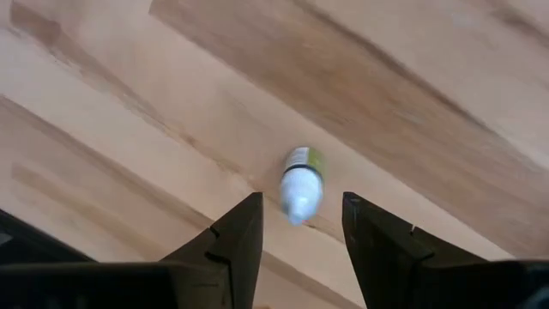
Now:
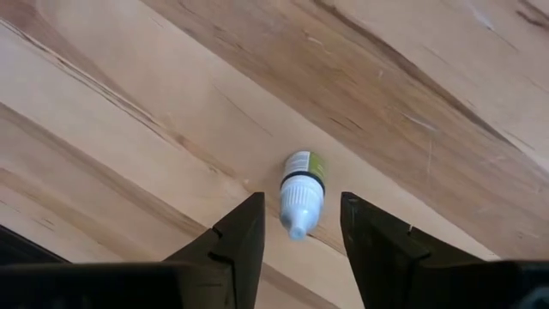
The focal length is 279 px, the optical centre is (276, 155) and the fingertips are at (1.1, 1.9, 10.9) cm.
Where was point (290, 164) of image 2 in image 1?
[290, 159]
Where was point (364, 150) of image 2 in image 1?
[359, 145]
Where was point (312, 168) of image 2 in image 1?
[310, 162]
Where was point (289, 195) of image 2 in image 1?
[289, 186]
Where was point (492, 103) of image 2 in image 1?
[477, 97]
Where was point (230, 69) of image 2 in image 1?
[233, 73]
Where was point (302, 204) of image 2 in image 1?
[301, 193]
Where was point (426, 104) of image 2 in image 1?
[416, 100]
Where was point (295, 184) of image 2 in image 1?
[294, 176]
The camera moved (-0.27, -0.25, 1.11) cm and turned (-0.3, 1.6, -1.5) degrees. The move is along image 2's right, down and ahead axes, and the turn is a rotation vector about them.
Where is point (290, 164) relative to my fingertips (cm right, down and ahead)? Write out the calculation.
In image 1: (290, 159)
Lens distortion: small
Corrected for the turn = (290, 159) rotated by (0.3, -1.6, 1.5) degrees = (282, 158)
Parallax in x = 282 − 290 = -8 px, too small to triangulate
Estimated depth ≈ 12.9 cm
Right of the camera = (x − centre x) × depth / focal length = (290 − 276) × 12.9 / 279 = 0.6 cm
Down from the camera = (y − centre y) × depth / focal length = (164 − 155) × 12.9 / 279 = 0.4 cm
Offset = (right, down, depth) − fingertips = (0.6, 0.4, 12.9) − (1.1, 1.9, 10.9) = (-0.5, -1.5, 2.0) cm
Between the fingers? no
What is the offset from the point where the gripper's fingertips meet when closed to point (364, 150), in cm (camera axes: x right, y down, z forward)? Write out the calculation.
In image 1: (359, 145)
Lens distortion: small
Corrected for the turn = (359, 145) rotated by (0.3, -1.6, 1.5) degrees = (351, 146)
Parallax in x = 351 − 364 = -13 px
Pixels from centre = 351 − 276 = 75 px
Depth = (focal length × move right − pixels from centre × move ahead) / parallax = (279 × (-0.27) − 75 × 1.11) / (-13) = (-75.33 − 83.25) / (-13) = -158.58 / (-13) = 12.2 cm
Right of the camera = (x − centre x) × depth / focal length = (364 − 276) × 12.2 / 279 = 3.8 cm
Down from the camera = (y − centre y) × depth / focal length = (150 − 155) × 12.2 / 279 = -0.2 cm
Offset = (right, down, depth) − fingertips = (3.8, -0.2, 12.2) − (1.1, 1.9, 10.9) = (2.7, -2.1, 1.3) cm
Between the fingers? no
